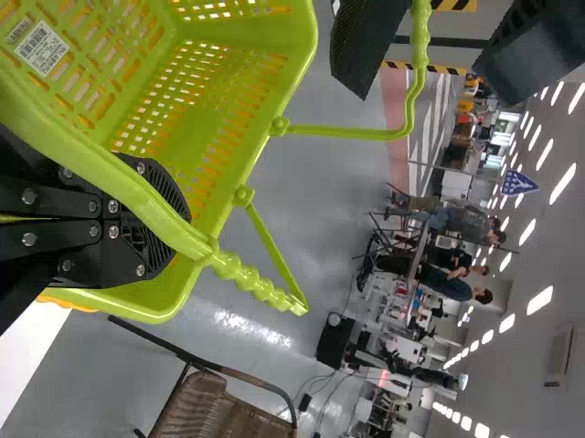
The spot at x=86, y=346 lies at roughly 1341 mm from the camera.
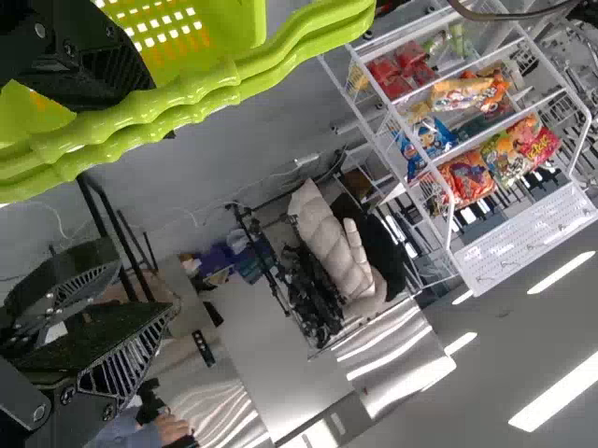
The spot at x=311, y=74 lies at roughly 2249 mm from the camera.
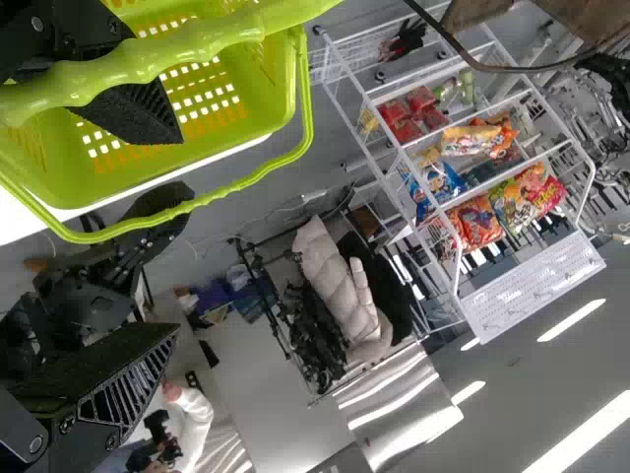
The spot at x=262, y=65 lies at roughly 401 mm from the camera.
